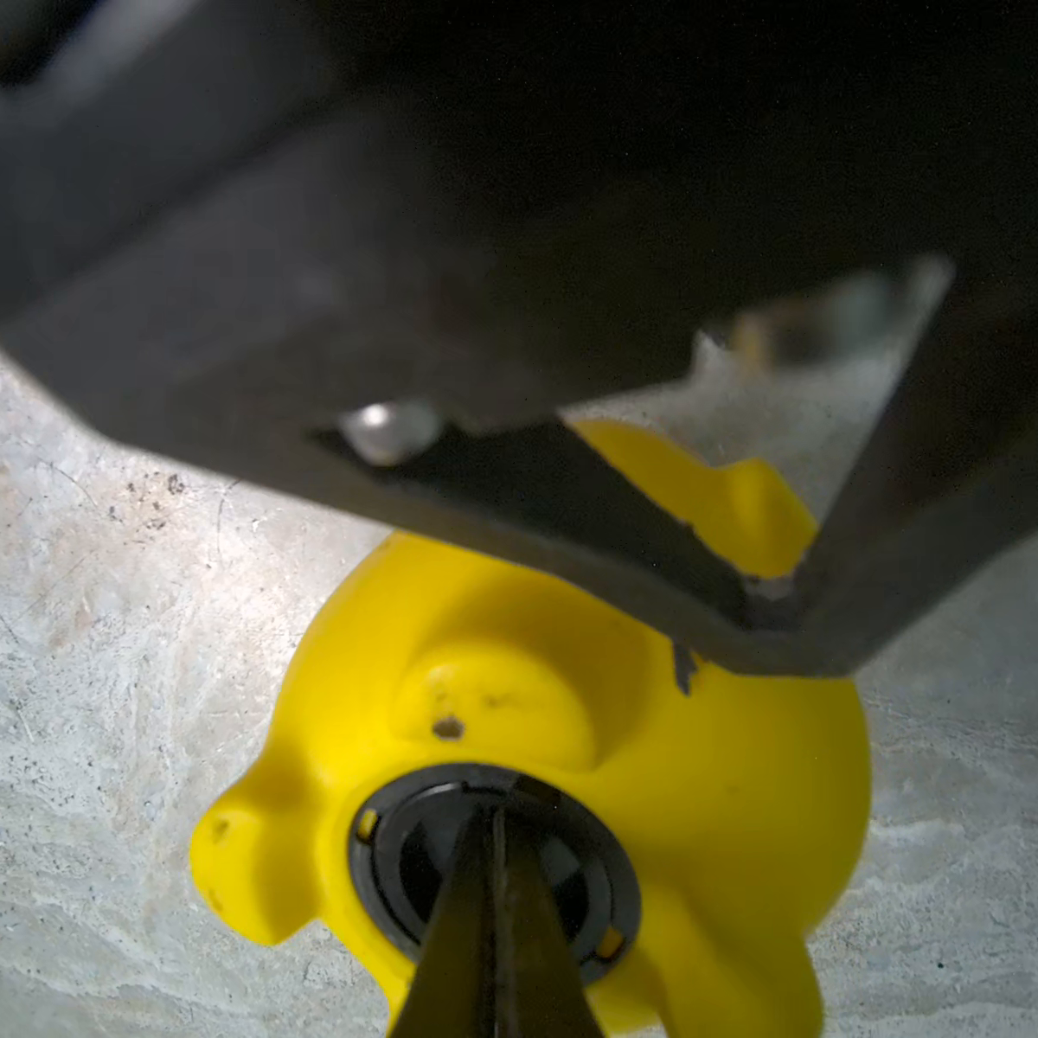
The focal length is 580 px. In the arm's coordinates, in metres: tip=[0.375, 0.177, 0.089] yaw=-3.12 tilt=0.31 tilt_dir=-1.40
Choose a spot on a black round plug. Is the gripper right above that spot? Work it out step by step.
Black round plug: at (582, 863)
Spot straight below the gripper: (500, 635)
Error right in the picture: about 0.014 m
Error up in the picture: about 0.005 m (as if seen from straight overhead; perspective puts the point's pixel below the landing spot)
Picture right, in the arm's axes = (cos(yaw), sin(yaw)) = (cos(-3.12), sin(-3.12)) = (-1.000, -0.022)
Picture up, in the arm's axes = (-sin(yaw), cos(yaw)) = (0.022, -1.000)
Move = error right * picture right + error up * picture up = 0.014 * (-1.000, -0.022) + 0.005 * (0.022, -1.000) = (-0.014, -0.005) m
New position = tip + move = (0.375, 0.177) + (-0.014, -0.005) = (0.361, 0.172) m
Length of the move = sqrt((-0.014)^2 + (-0.005)^2) = 0.015 m
Lined up (within 0.02 m)? 0.015 < 0.02, so yes
